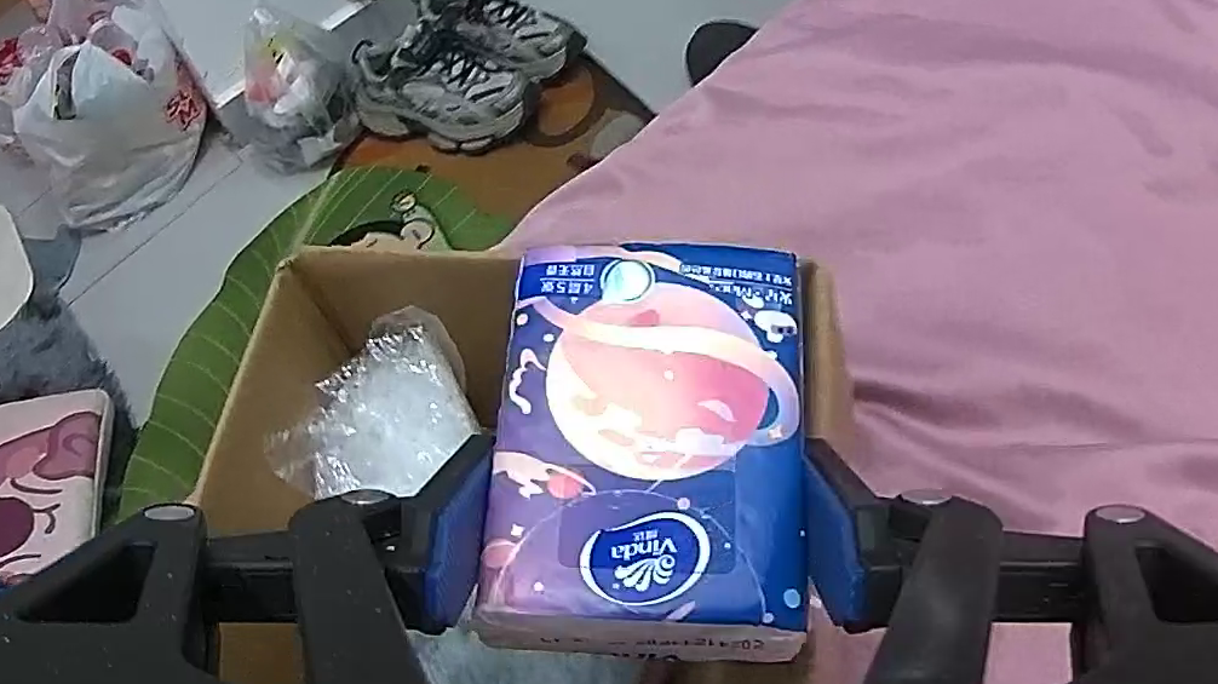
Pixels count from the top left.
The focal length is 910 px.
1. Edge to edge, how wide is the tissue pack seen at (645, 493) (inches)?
around 1.8 inches
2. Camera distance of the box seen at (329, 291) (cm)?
around 26.2 centimeters
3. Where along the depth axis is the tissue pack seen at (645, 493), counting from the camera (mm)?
around 127 millimeters
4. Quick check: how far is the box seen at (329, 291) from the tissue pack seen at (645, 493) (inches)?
around 6.6 inches
